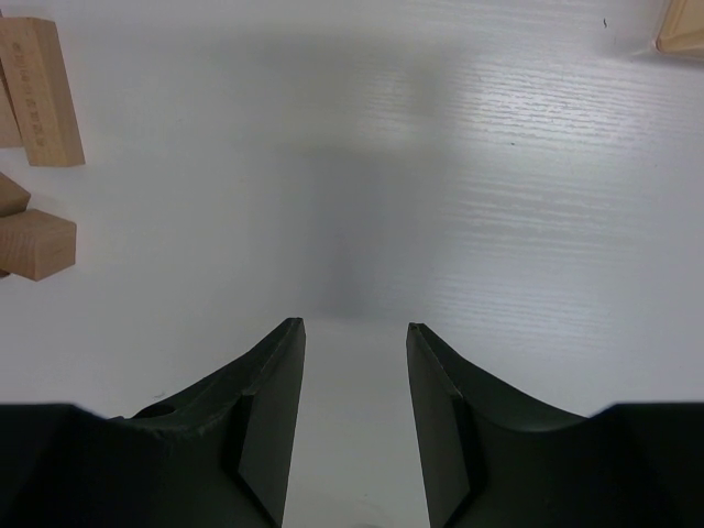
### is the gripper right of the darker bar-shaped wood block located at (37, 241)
Yes.

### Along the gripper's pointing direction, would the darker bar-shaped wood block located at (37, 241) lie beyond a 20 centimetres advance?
No.

